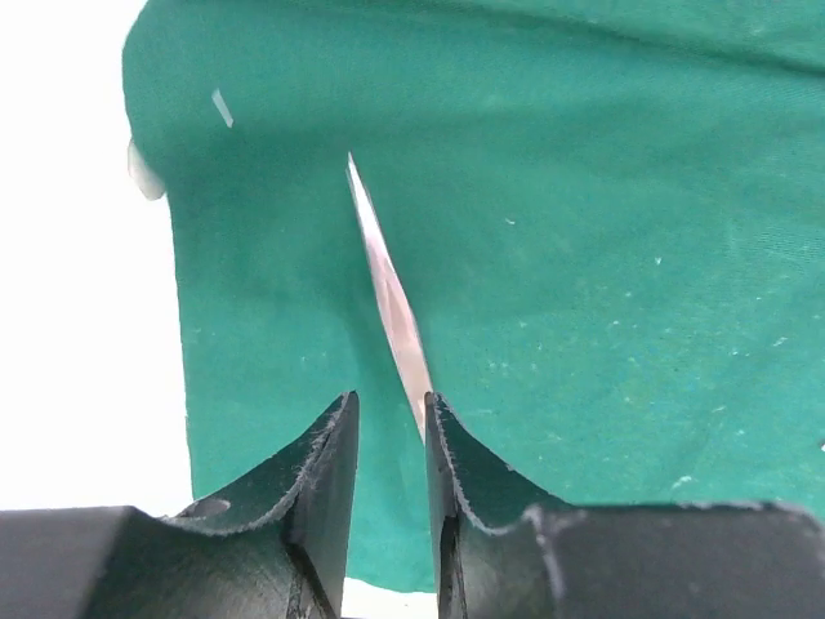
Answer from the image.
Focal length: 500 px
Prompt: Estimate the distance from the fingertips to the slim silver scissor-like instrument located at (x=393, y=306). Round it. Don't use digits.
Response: four centimetres

